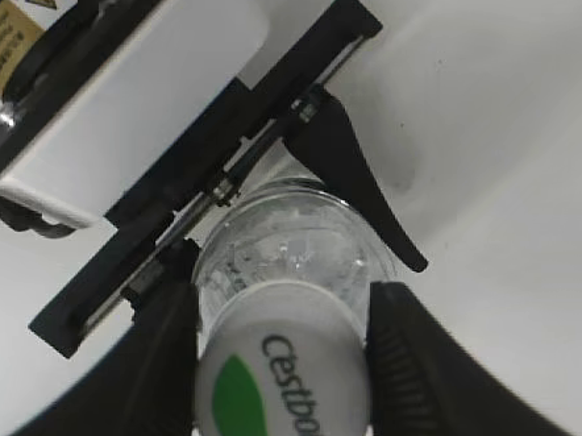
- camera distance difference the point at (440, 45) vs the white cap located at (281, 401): 141 mm
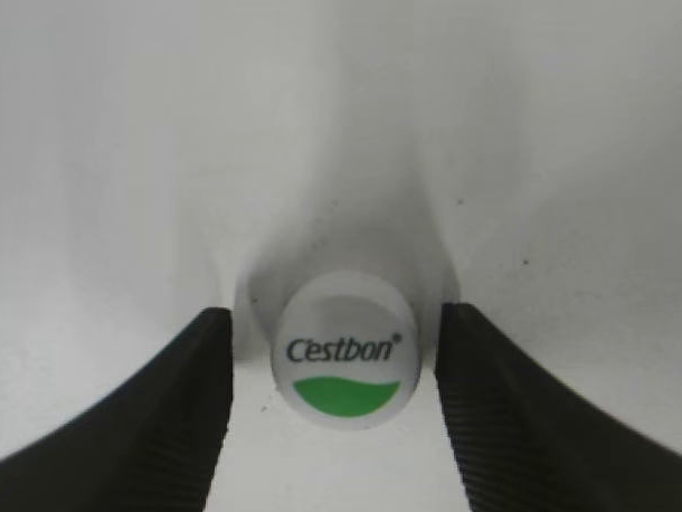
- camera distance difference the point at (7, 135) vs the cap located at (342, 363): 30 mm
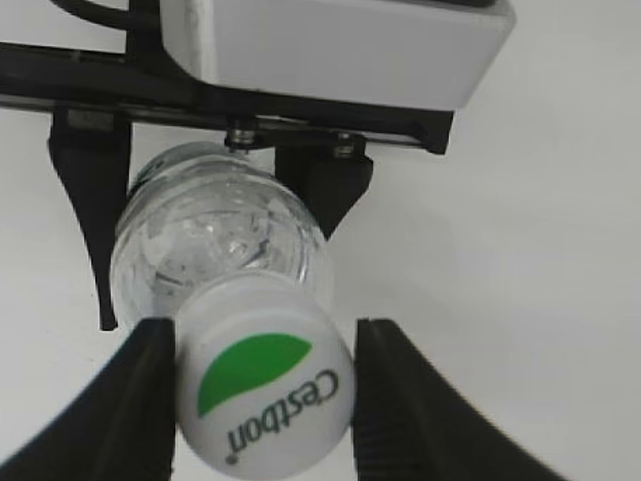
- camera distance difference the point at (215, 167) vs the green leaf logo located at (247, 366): 66 mm
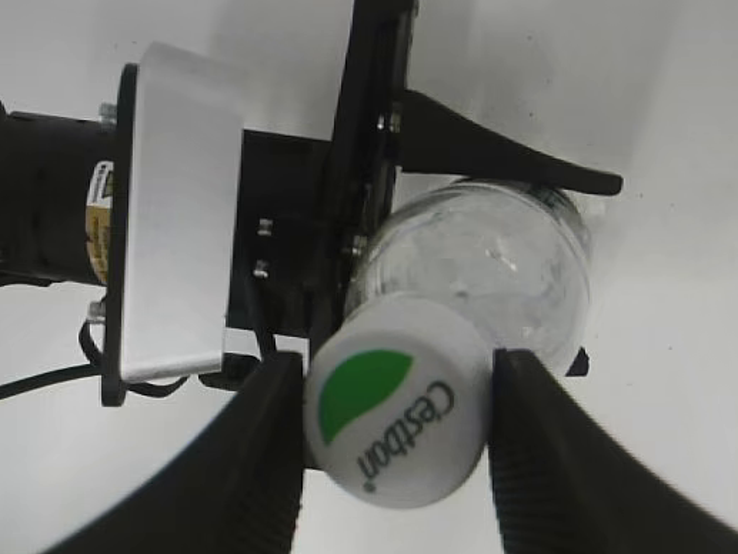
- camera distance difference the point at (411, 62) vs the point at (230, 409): 168 mm
